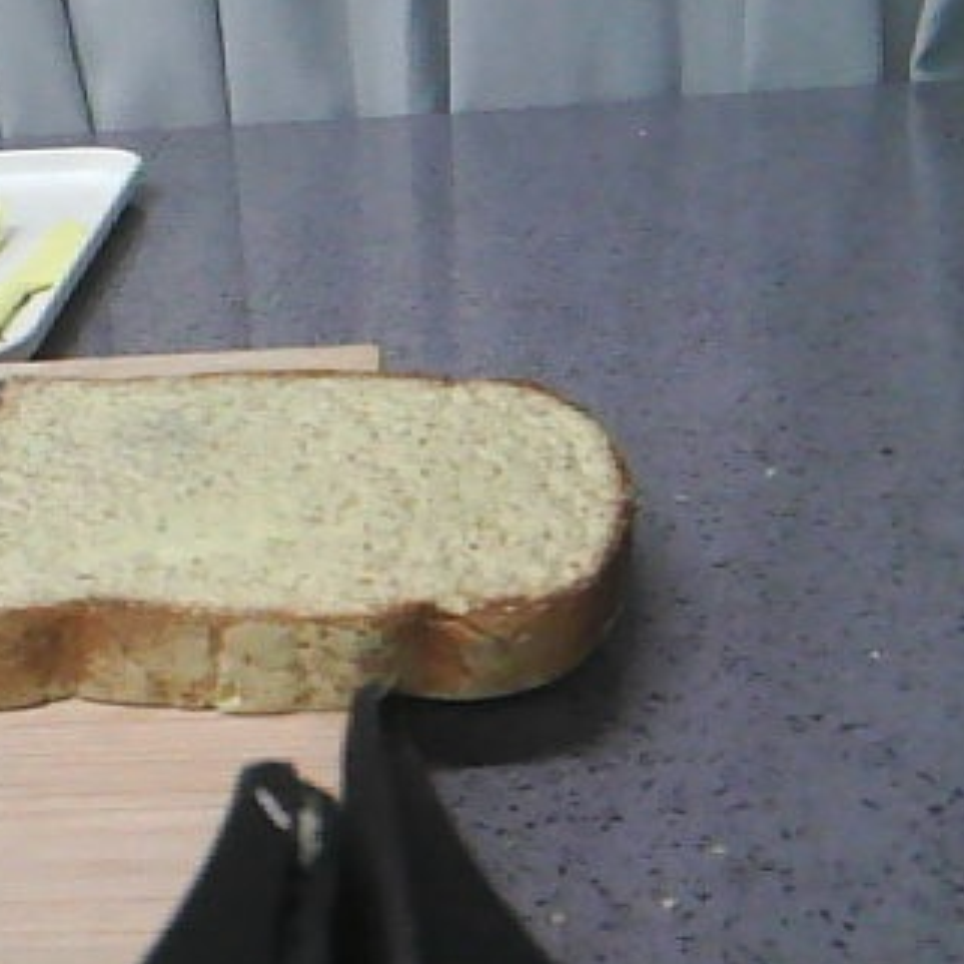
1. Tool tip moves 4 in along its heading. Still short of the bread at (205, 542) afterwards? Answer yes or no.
yes
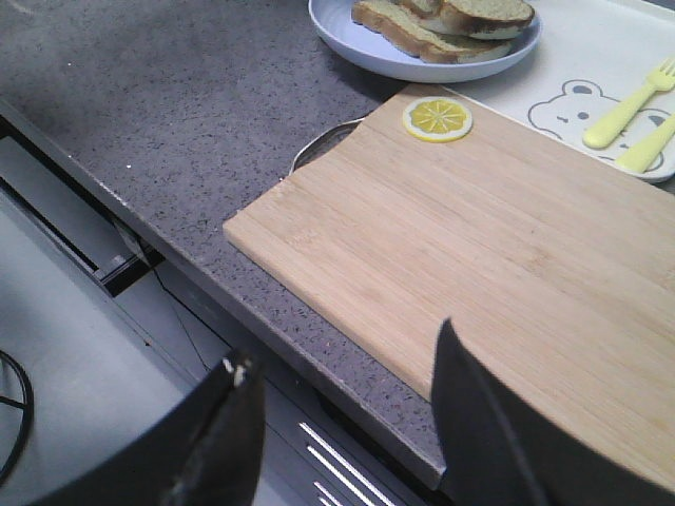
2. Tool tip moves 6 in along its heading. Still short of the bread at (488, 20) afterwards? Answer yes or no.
yes
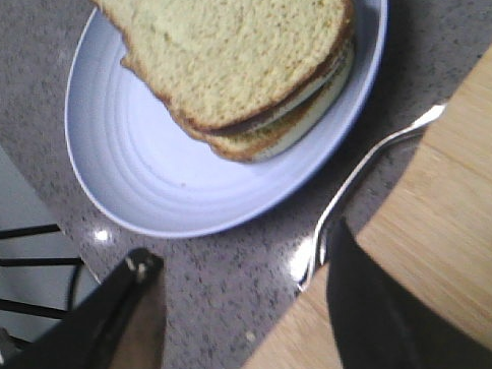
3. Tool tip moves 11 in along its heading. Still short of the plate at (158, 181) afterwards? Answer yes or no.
no
